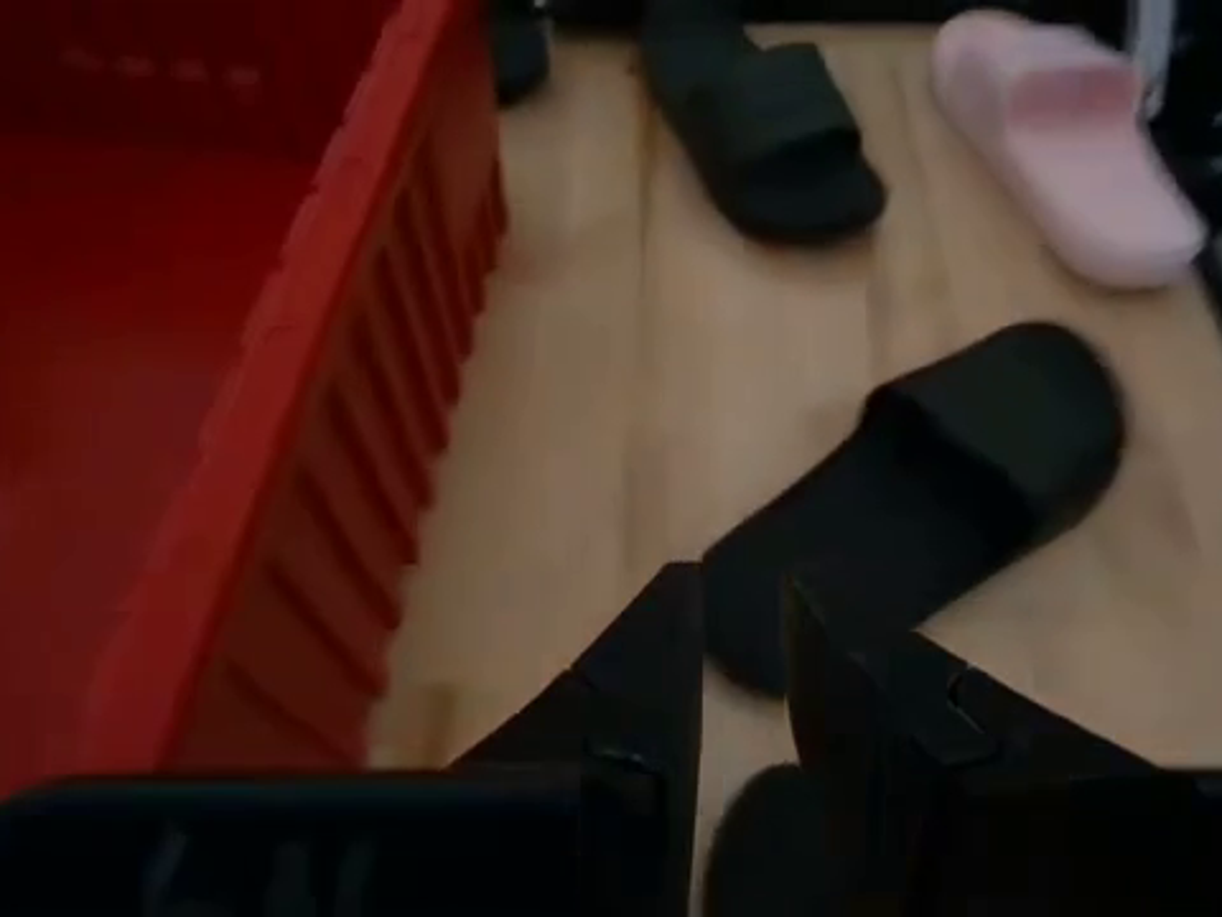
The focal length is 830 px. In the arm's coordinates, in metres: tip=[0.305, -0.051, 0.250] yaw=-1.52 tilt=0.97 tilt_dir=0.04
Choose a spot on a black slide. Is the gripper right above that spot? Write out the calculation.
Black slide: pixel (976, 462)
Spot straight below the gripper: (693, 895)
Gap right in the picture: about 0.121 m
Gap up in the picture: about 0.156 m
Picture right, in the arm's axes = (cos(yaw), sin(yaw)) = (cos(-1.52), sin(-1.52)) = (0.051, -0.999)
Picture up, in the arm's axes = (-sin(yaw), cos(yaw)) = (0.999, 0.051)
Move = gap right * picture right + gap up * picture up = 0.121 * (0.051, -0.999) + 0.156 * (0.999, 0.051) = (0.162, -0.113) m
New position = tip + move = (0.305, -0.051) + (0.162, -0.113) = (0.467, -0.164) m
Distance to move = sqrt(0.162^2 + (-0.113)^2) = 0.198 m
Lined up (within 0.02 m)? 0.198 >= 0.02, so no
